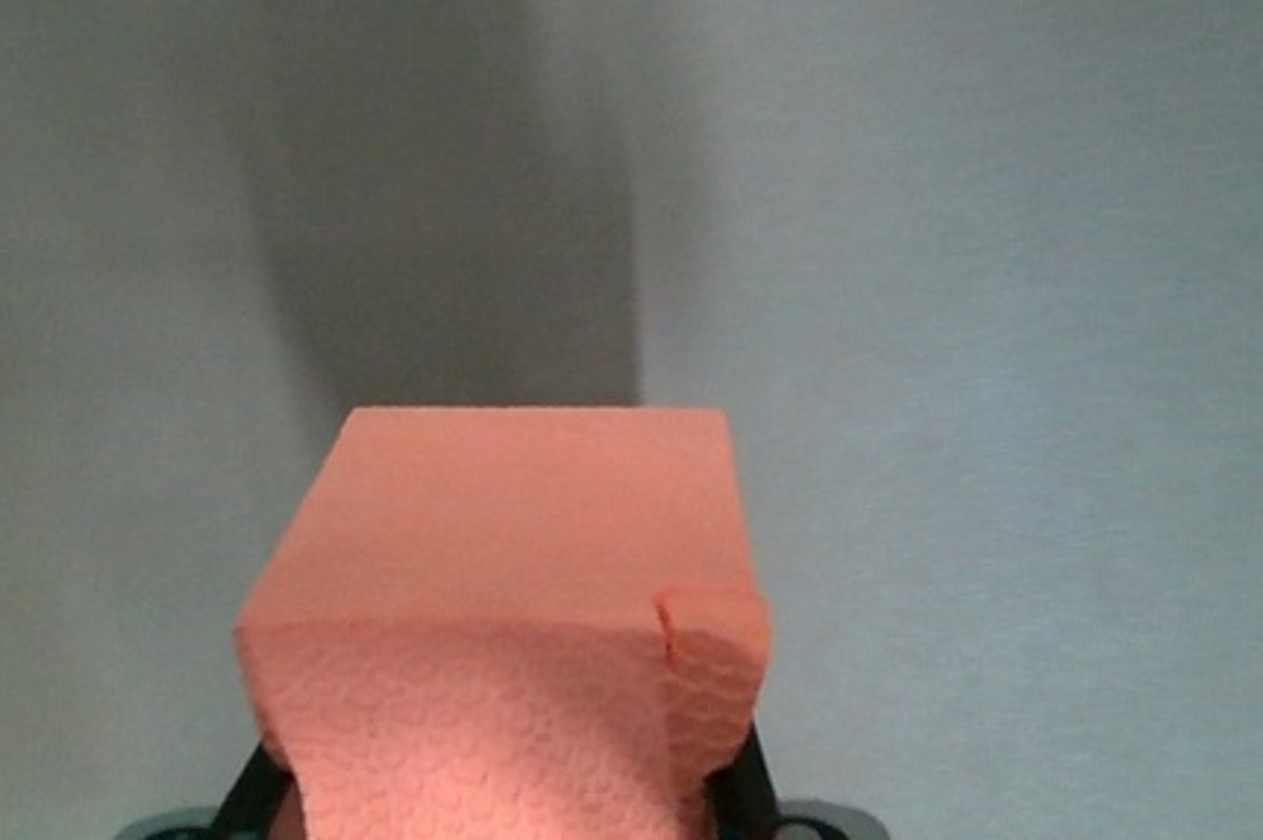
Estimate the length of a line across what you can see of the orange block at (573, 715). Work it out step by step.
Actual span ~ 5.4 cm
Edge pixels: (257, 715), (750, 715)
Span in the image = 750 - 257 = 493 px
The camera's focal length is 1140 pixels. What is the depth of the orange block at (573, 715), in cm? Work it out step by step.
Distance from the camera = focal length * actual span / span in the image = 1140 * 5.4 / 493 = 12.5 cm
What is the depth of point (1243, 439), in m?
0.225
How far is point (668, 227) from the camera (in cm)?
22.8
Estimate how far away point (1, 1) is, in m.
0.232
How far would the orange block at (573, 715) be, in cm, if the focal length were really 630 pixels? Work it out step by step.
Distance from the camera = focal length * actual span / span in the image = 630 * 5.4 / 493 = 6.9 cm
